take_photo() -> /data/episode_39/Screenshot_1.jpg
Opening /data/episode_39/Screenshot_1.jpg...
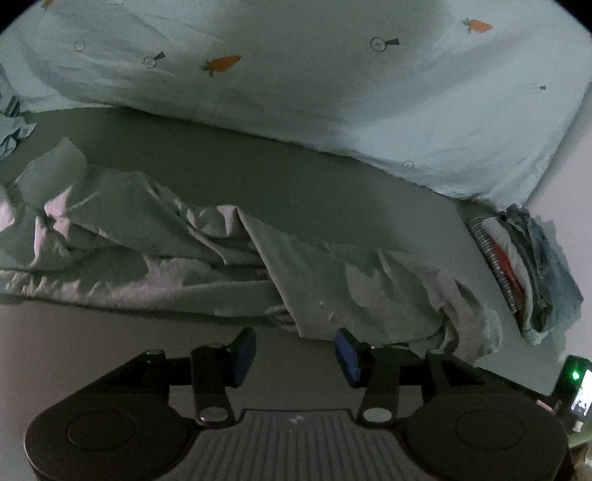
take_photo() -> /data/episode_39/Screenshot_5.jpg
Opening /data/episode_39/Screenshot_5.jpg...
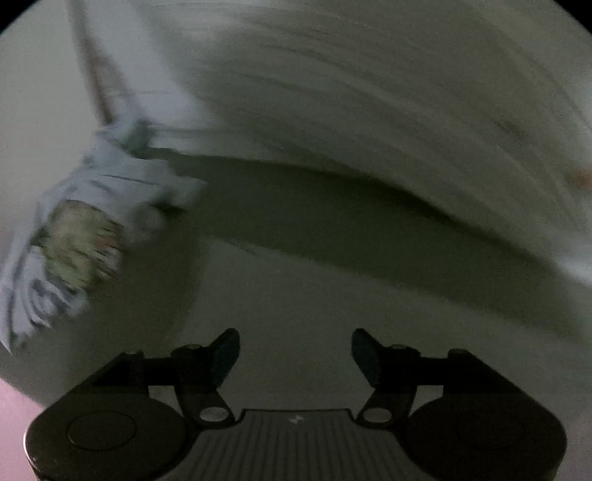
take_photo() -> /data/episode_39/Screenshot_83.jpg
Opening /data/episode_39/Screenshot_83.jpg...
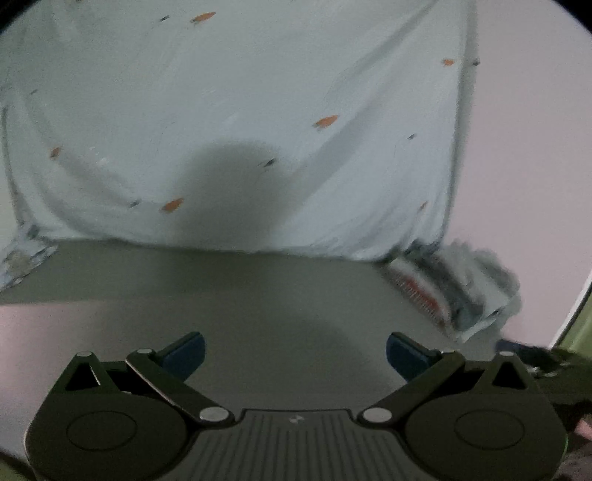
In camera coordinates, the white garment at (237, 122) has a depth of 636 millimeters.
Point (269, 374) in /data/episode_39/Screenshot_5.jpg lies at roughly 196 millimeters from the camera.
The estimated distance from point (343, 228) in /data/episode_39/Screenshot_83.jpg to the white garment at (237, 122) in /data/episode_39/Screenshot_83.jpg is 429 millimeters.
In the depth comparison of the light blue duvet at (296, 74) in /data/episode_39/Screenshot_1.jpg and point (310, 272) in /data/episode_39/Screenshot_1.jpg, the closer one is point (310, 272) in /data/episode_39/Screenshot_1.jpg.
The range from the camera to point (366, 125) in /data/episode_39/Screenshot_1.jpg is 487 millimeters.
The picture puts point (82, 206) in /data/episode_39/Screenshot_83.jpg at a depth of 647 millimeters.
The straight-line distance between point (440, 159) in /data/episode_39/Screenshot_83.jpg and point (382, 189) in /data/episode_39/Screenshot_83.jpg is 239 millimeters.
